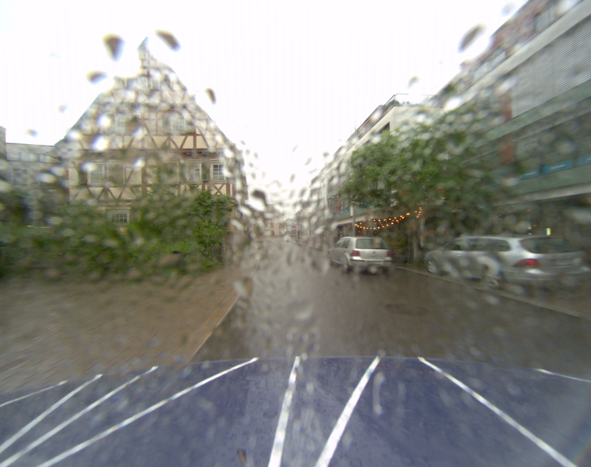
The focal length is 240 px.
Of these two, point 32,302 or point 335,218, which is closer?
point 32,302

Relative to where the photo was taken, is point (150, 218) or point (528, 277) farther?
point (150, 218)

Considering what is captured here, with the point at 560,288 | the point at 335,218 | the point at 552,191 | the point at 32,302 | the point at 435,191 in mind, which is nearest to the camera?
the point at 560,288

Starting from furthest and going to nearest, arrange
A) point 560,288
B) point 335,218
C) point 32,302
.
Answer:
point 335,218, point 32,302, point 560,288

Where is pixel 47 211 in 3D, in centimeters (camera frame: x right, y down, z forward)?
(-2767, -250, 2705)

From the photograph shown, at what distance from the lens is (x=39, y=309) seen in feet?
18.2

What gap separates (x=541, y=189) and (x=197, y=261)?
46.4ft

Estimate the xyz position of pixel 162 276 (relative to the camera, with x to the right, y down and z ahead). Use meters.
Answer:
(-4.57, 1.46, 8.23)

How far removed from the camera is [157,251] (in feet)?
32.8

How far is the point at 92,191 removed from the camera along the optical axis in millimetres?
14531

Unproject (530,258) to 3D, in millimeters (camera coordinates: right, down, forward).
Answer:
(5533, 588, 5543)

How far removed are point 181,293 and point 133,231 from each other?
34.1 ft

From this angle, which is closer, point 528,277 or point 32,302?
point 528,277

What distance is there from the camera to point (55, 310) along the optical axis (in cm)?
540

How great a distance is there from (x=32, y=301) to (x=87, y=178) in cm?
1125

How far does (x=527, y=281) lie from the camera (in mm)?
5552

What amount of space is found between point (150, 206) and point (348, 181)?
33.7ft

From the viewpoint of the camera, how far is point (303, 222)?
45139 mm

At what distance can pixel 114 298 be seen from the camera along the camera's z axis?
6351 millimetres

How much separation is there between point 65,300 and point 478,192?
1384cm

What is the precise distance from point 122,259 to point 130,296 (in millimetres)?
3197

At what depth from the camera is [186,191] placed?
14.7m

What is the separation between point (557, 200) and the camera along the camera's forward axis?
372 inches
